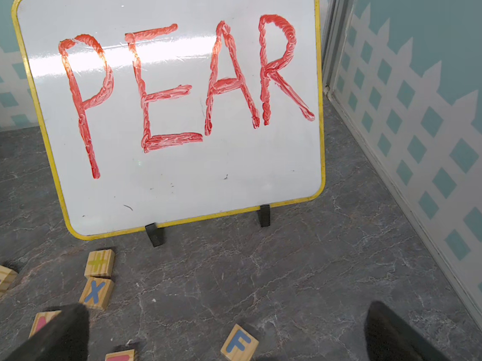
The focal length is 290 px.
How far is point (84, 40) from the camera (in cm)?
32.9
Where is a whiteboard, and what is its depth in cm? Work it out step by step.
Position in the image: (179, 191)
Edges: (38, 117), (321, 88)
Span in pixels = √((321 − 38)² + (117 − 88)²) = 284 px
True span ≈ 35.3 cm
Distance = focal length × true span ÷ span in pixels = 290 × 35.3 ÷ 284 = 36.0 cm
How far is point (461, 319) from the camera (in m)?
0.320
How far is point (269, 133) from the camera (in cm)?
38.2
